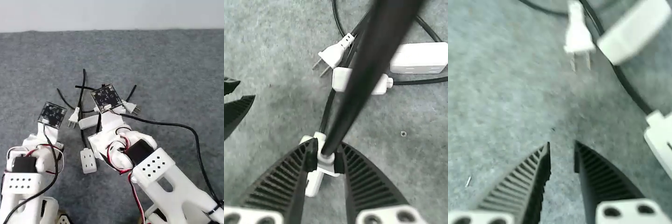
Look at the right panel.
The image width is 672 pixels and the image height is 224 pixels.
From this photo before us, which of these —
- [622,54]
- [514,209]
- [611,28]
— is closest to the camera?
[514,209]

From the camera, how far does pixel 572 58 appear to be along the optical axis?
144 millimetres

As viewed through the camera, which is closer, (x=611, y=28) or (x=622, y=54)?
(x=622, y=54)

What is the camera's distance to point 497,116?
0.494 ft

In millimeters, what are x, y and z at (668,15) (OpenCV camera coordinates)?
(57, -51, 109)

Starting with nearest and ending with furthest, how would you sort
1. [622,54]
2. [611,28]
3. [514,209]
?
[514,209], [622,54], [611,28]

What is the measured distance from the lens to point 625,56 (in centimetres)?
11.8

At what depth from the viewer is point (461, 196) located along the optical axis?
150mm

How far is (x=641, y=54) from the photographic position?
13.9cm

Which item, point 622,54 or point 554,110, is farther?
point 554,110

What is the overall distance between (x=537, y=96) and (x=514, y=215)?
0.290ft

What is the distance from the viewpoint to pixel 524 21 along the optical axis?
0.485 ft

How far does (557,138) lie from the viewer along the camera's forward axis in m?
0.14

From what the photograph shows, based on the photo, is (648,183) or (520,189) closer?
(520,189)

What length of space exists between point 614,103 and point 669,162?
1.89 inches

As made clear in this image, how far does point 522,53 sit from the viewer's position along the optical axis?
14.9 cm

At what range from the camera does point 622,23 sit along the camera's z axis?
114 millimetres

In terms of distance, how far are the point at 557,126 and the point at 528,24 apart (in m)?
0.07

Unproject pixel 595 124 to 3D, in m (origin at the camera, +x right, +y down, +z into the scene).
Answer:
(0.024, 0.008, 0.141)

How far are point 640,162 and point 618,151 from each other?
0.051 ft

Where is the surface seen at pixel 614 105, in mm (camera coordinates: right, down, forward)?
(36, -5, 141)

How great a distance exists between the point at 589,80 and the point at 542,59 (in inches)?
1.40

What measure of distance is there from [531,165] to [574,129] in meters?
0.05
